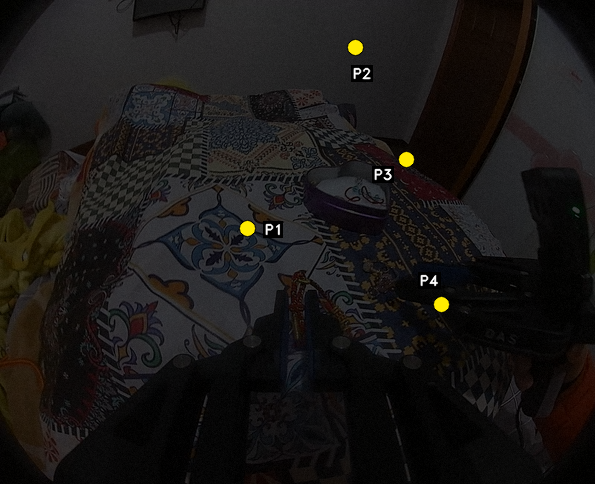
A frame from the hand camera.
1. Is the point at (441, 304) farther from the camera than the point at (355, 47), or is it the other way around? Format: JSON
{"answer": "point at (355, 47)"}
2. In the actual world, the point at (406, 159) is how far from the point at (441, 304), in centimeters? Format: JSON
{"answer_cm": 211.8}
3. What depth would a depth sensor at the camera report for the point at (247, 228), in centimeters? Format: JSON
{"answer_cm": 22.1}
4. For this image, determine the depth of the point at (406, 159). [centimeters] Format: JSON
{"answer_cm": 187.3}
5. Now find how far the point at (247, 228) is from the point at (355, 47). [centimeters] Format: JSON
{"answer_cm": 166.8}
